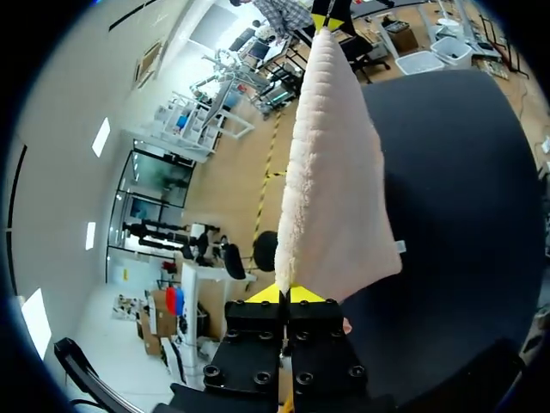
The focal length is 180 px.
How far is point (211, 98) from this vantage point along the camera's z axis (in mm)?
2962

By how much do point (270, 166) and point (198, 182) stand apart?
8.044 ft

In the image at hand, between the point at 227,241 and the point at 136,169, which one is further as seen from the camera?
the point at 136,169

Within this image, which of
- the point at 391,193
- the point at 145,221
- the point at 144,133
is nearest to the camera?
the point at 391,193

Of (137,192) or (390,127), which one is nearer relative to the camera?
(390,127)

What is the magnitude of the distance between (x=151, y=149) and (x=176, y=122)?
1225 millimetres

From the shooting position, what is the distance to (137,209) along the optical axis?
137.61 inches

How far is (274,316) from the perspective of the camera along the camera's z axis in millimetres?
73

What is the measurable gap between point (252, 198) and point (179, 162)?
10.602 ft

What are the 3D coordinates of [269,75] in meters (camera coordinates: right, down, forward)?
(-0.179, -1.948, 2.032)

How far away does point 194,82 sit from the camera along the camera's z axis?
155.1 centimetres

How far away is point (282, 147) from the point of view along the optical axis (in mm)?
1979

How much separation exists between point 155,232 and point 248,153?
1.73 metres

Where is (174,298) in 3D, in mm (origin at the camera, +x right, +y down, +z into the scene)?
(-975, 772, 1317)

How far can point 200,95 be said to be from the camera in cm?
175.1

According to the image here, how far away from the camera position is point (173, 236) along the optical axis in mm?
2261

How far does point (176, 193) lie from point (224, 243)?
9.388ft

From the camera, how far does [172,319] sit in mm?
1847

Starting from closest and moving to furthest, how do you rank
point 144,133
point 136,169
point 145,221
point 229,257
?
point 229,257 → point 145,221 → point 144,133 → point 136,169

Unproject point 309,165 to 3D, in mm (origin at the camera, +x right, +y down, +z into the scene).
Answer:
(18, -32, 117)

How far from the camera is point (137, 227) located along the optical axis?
184.5 centimetres

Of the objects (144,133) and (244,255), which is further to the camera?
(144,133)

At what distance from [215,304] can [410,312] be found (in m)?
2.55
